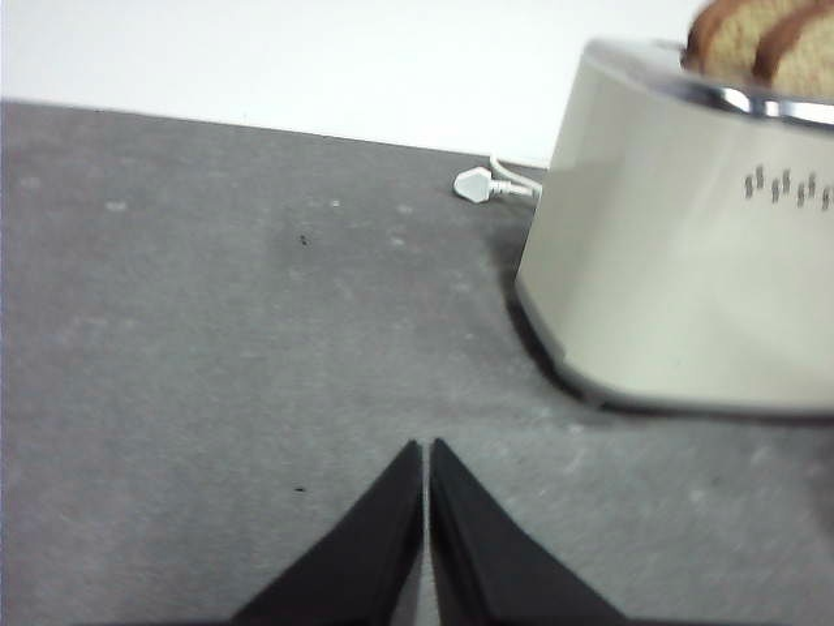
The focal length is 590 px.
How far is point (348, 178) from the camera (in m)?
0.61
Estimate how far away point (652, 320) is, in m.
0.31
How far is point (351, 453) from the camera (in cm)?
28.9
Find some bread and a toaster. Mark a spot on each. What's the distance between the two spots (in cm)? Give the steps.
Bread: pixel (798, 51), depth ~ 28.9 cm
Toaster: pixel (684, 249), depth ~ 28.7 cm
Offset in the image plane ~ 11.2 cm
Depth offset = 28.9 - 28.7 = 0.2 cm
Distance = sqrt(offset in the image plane**2 + depth offset**2) = sqrt(11.2**2 + 0.2**2) = 11.2 cm
